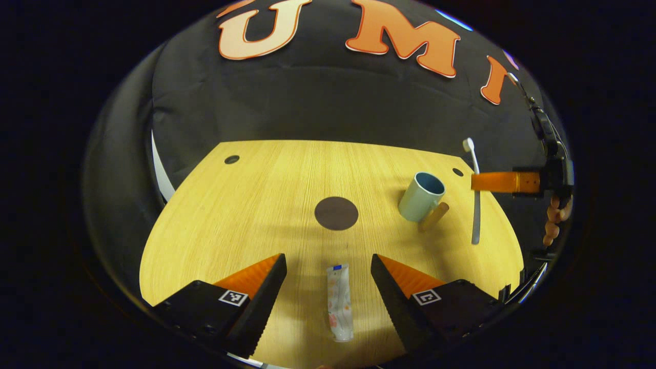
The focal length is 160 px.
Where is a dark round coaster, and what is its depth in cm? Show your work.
Location: (336, 213)
Edge pixels: (314, 213), (358, 213)
Apparent size = 358 - 314 = 44 px
Real size: about 8.3 cm
Depth = focal length * real size / apparent size = 160 * 8.3 / 44 = 30.2 cm
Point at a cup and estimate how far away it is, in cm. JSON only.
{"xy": [421, 196], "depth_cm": 25.9}
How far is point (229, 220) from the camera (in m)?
0.273
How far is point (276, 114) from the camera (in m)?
0.429
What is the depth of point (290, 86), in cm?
36.6
